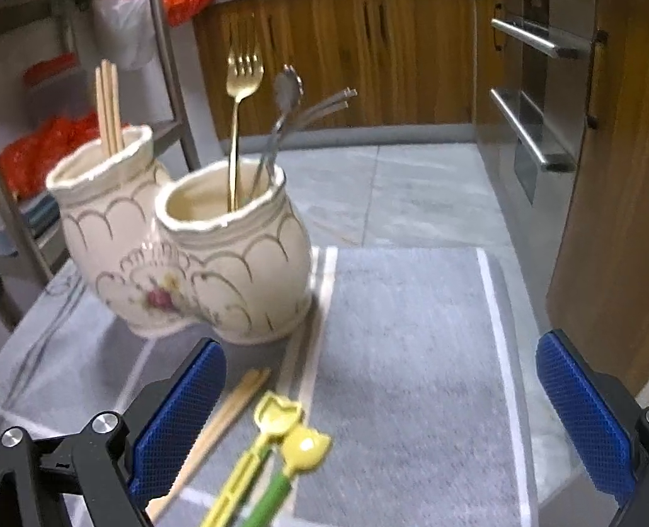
Quick one: the spot at pixel (387, 347) or the spot at pixel (334, 167), which is farther out from the camera? Answer: The spot at pixel (334, 167).
the camera and the spot at pixel (538, 264) more than 50 cm apart? True or false? Answer: True.
I'd like to know the distance between the spot at pixel (384, 112) and the spot at pixel (387, 347). I need it in centimetres. A rough figure will do. Answer: Approx. 151 cm.
How far into the scene is the spot at pixel (336, 381), counting from the camera? I need it in centimetres. A rough figure will do. Answer: Approx. 22 cm.
